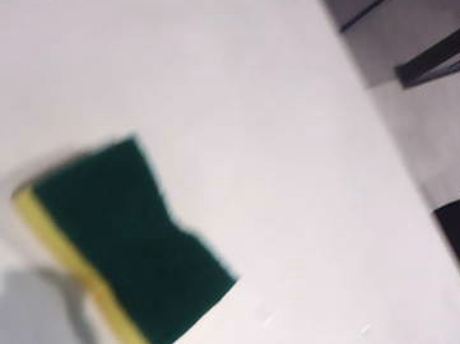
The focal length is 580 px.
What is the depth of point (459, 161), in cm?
206.6
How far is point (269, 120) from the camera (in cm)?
43.5
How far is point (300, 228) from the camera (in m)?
0.42
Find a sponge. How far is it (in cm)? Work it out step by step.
Position in the image: (129, 250)
Opposite edges: (67, 162), (187, 329)
Apparent size = √((187 − 67)² + (329 − 162)²) = 206 px
Actual size ≈ 10.3 cm
Distance = focal length × actual size ÷ apparent size = 580 × 10.3 ÷ 206 = 29.0 cm
